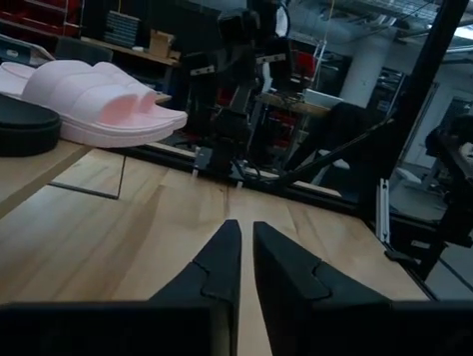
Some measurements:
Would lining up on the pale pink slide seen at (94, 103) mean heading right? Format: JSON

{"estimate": false}

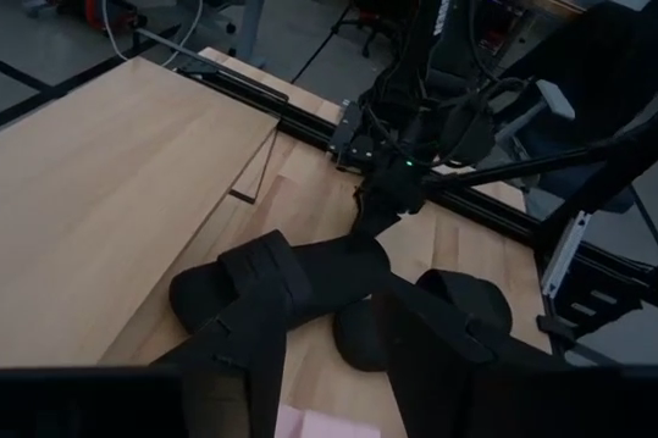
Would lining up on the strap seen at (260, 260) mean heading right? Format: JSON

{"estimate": false}

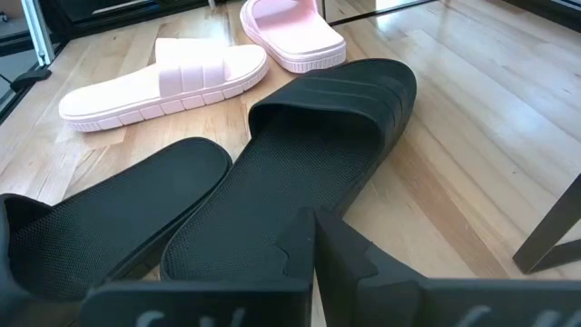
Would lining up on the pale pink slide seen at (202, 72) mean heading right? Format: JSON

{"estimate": false}

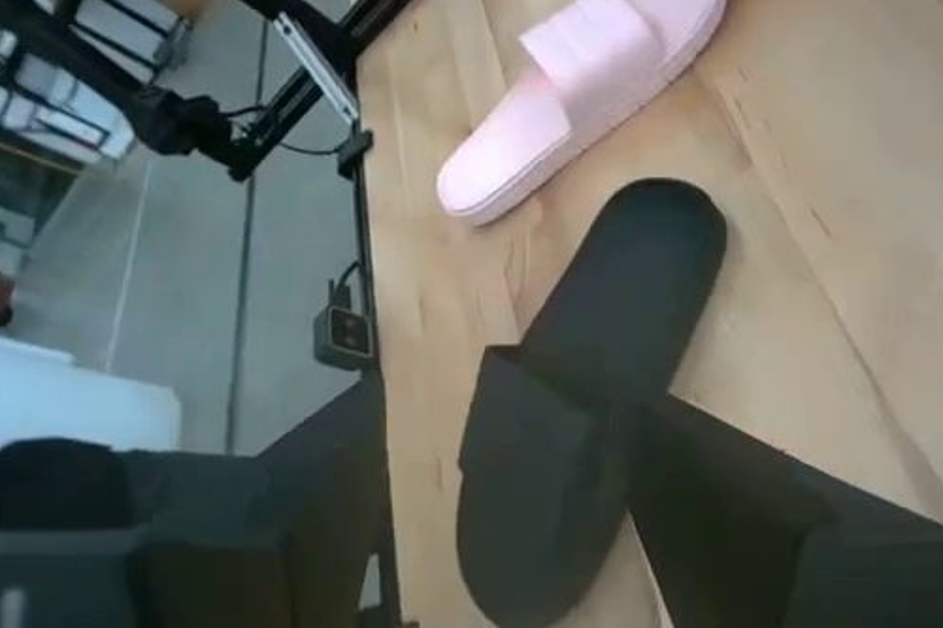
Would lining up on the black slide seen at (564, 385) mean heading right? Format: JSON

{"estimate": true}

